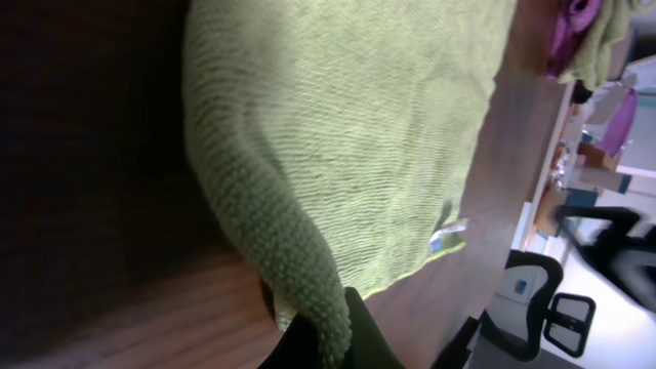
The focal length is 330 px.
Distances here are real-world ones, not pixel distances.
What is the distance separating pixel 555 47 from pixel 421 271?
0.460 metres

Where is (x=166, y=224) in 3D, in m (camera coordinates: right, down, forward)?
(-0.042, 0.010, 0.084)

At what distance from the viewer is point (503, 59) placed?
30.5 centimetres

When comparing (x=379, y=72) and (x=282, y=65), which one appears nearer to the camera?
(x=282, y=65)

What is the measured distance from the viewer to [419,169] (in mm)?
196

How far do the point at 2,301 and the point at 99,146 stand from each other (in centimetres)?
3.3

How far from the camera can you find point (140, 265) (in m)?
0.082

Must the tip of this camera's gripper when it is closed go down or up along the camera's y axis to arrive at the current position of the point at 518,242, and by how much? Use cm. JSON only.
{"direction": "down", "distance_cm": 16.3}

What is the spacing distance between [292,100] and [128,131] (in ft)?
0.160

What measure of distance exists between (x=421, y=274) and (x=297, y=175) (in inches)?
7.79

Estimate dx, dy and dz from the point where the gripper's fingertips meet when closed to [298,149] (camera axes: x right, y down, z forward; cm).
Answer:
(-1.0, -4.6, 1.8)

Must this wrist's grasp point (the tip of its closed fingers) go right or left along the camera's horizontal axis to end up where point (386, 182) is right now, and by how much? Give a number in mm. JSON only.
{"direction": "right", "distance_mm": 29}

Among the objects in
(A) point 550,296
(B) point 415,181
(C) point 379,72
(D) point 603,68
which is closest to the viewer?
(C) point 379,72

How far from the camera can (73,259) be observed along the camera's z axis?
6.9 centimetres

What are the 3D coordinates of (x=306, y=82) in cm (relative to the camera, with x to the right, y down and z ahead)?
(-0.8, -3.3, 10.8)

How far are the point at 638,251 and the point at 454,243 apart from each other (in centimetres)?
12.6

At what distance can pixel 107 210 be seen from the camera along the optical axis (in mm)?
72

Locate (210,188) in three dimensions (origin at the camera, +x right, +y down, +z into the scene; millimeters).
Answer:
(-29, 1, 80)

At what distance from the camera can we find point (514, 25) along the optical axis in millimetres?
301

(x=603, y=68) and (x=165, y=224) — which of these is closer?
(x=165, y=224)

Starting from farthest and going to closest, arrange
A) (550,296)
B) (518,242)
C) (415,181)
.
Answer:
(550,296) > (518,242) > (415,181)

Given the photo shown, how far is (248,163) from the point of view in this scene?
0.084 m

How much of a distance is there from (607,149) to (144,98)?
1.960 meters

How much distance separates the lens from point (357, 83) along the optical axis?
12.9cm

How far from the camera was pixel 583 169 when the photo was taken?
151.2cm

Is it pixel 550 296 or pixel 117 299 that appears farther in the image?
pixel 550 296

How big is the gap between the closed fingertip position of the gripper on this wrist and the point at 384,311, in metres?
0.149
